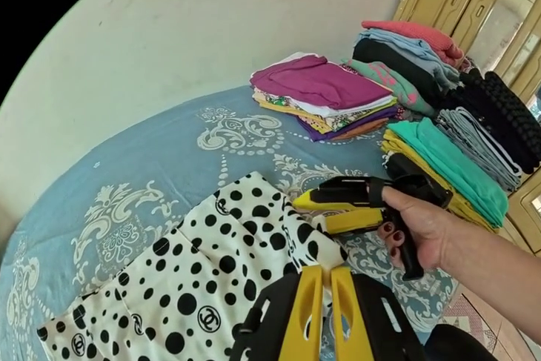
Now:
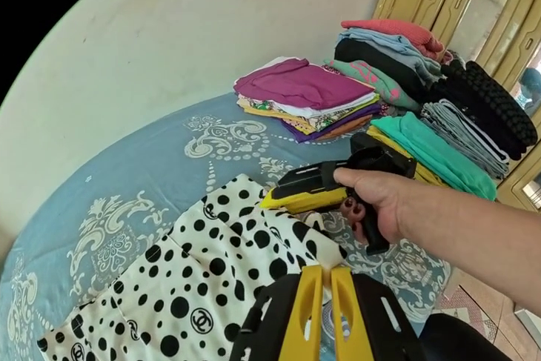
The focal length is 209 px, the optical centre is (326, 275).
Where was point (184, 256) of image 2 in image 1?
[193, 251]
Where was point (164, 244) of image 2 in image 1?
[173, 237]
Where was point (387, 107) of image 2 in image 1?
[403, 111]
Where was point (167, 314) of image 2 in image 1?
[173, 310]
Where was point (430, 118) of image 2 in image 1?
[446, 125]
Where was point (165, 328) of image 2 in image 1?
[171, 325]
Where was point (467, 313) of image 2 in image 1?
[468, 321]
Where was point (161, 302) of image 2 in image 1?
[167, 297]
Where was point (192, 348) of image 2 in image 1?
[198, 346]
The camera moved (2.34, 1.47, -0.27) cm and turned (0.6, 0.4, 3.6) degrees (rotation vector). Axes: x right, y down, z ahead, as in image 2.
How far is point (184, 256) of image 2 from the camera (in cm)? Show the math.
In image 1: (193, 251)
Lens distortion: too large to triangulate
Depth ≈ 43.6 cm
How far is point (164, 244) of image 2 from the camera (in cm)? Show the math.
In image 1: (173, 237)
Lens distortion: too large to triangulate
Depth ≈ 43.8 cm
